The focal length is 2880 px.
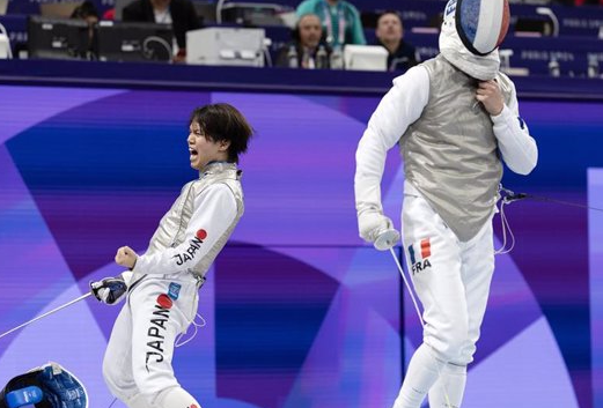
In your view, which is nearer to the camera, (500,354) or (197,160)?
(197,160)

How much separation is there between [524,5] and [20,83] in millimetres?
10132

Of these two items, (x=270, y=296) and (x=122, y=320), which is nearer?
(x=122, y=320)

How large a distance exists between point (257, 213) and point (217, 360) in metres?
0.71

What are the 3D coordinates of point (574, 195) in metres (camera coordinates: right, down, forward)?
(1.32, -0.04, 13.89)

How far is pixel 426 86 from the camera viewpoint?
908 cm

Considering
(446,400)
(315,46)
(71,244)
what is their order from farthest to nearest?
(315,46) > (71,244) > (446,400)

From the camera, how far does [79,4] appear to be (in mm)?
17177

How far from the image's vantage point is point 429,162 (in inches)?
357

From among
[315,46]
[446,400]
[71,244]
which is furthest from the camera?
[315,46]

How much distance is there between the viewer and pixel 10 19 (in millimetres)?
16696

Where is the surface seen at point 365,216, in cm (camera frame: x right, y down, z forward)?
(19, 4, 862)

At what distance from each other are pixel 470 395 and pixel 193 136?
3.83 m

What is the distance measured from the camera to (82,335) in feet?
40.6

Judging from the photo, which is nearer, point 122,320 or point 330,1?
point 122,320

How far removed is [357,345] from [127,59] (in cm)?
204

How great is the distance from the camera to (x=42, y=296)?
12.3 meters

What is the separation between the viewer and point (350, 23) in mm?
18599

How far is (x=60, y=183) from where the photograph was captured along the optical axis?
40.9ft

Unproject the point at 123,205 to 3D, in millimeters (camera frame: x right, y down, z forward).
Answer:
(-782, 5, 12626)

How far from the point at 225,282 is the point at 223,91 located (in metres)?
0.88

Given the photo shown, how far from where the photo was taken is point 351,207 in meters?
13.3

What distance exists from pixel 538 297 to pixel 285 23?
207 inches
